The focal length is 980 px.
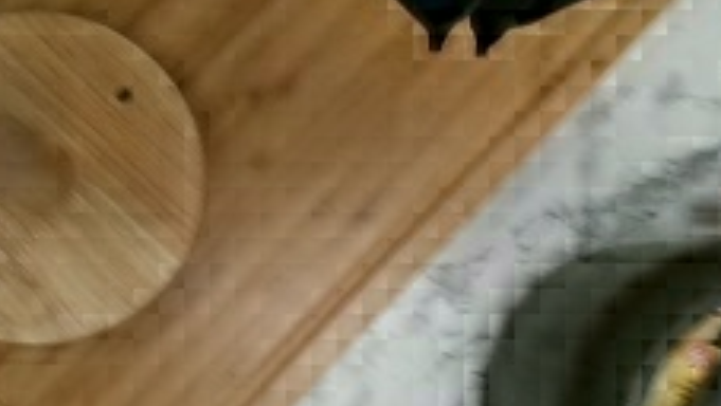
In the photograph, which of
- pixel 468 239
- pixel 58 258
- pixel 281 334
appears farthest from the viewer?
pixel 468 239

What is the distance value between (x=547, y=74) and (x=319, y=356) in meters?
0.170

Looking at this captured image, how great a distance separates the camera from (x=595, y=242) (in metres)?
0.481

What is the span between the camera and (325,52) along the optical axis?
458 mm

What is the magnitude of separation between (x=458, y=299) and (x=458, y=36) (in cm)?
12.5

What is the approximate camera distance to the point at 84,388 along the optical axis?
0.431 m

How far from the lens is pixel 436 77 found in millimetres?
463

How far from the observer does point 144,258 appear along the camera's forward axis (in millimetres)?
416

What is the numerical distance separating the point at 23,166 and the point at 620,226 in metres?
0.283

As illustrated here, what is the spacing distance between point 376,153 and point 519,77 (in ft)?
0.251

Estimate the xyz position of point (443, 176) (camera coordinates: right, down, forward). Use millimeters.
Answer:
(38, -13, 459)

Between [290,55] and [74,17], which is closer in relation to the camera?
[74,17]

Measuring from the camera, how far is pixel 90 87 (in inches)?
16.55

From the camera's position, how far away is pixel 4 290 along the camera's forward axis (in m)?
0.409

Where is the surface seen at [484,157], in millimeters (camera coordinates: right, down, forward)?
(57, -21, 462)

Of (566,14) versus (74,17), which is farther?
(566,14)

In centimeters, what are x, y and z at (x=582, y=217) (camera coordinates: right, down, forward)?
(10.7, 0.7, 48.2)

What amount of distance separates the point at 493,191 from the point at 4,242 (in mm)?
221

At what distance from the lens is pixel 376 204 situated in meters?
0.454

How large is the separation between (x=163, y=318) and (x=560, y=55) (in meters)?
0.222

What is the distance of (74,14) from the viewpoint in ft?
1.468

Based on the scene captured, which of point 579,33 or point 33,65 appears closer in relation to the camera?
point 33,65

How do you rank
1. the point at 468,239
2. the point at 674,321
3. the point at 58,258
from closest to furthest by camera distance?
1. the point at 674,321
2. the point at 58,258
3. the point at 468,239
